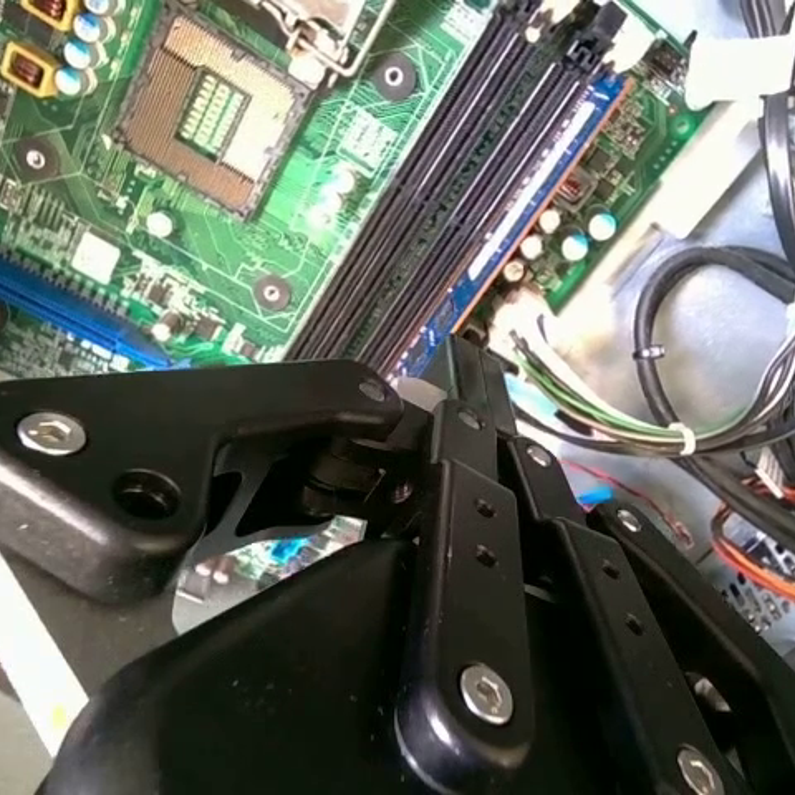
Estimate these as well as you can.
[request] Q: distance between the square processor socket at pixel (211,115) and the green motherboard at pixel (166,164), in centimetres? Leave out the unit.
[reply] 2
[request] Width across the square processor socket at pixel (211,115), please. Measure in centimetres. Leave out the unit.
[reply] 4
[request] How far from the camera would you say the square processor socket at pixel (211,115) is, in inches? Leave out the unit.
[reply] 7
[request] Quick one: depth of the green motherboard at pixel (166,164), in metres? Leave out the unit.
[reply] 0.19
